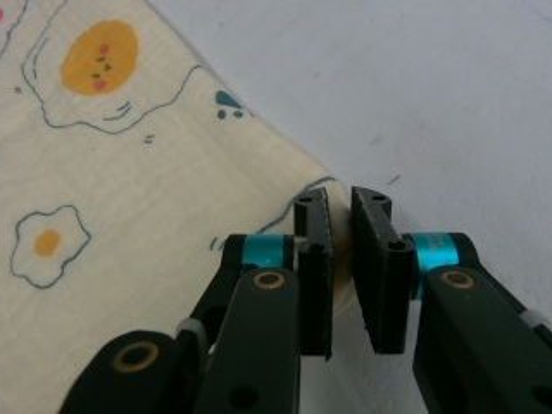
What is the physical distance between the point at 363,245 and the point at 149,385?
2.08 inches

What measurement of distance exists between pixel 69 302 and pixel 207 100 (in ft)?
0.278

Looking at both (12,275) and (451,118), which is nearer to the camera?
(451,118)

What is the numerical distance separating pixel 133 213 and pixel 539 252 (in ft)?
0.415

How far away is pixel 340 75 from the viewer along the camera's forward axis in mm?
131

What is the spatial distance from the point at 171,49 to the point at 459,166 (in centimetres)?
12.1

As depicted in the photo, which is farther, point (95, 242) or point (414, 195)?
point (95, 242)

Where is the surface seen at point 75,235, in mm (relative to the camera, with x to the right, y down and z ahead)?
(-71, 10, 137)

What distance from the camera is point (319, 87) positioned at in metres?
0.132

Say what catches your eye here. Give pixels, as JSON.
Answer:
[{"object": "corner fabric", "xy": [297, 185]}]

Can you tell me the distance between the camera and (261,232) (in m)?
0.107

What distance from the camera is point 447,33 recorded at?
0.412 feet

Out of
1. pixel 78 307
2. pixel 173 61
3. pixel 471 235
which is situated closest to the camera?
pixel 471 235

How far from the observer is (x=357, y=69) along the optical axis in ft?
0.427

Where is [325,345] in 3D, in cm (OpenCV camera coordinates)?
(1.0, 2.9, 7.7)

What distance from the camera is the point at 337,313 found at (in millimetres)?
92

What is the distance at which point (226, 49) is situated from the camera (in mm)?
149

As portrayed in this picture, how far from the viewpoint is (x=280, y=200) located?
12.1cm
